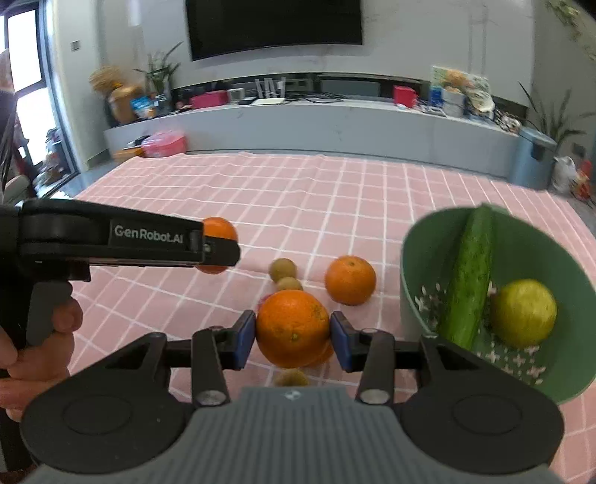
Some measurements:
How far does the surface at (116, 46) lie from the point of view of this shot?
161.8 cm
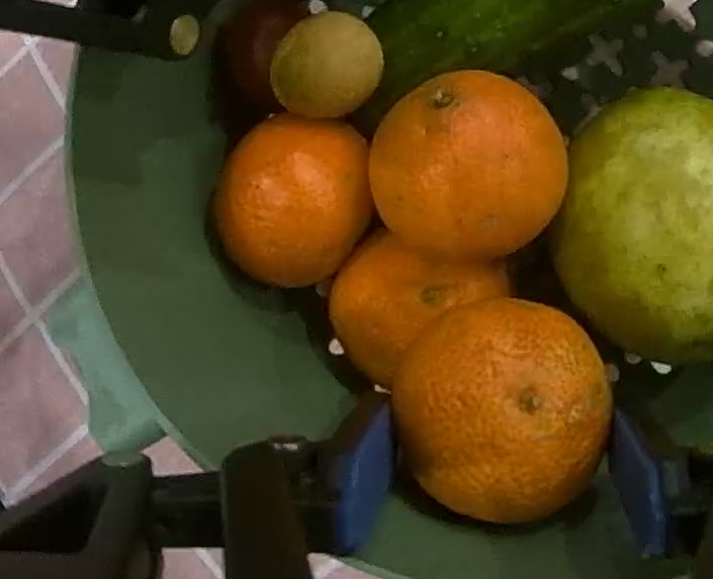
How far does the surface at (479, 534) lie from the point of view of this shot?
14.3 cm
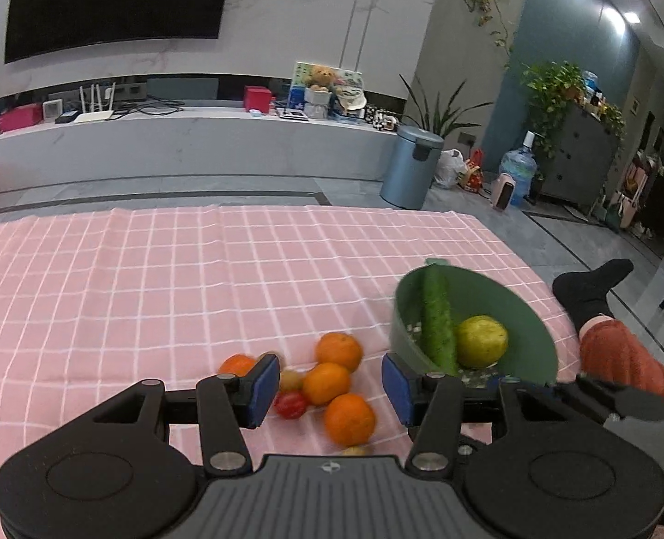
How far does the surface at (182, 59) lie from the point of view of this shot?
138.6 cm
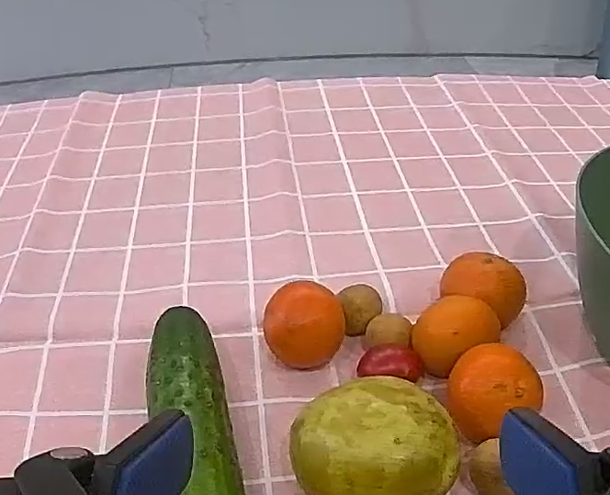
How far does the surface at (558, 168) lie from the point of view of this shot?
49.5 cm
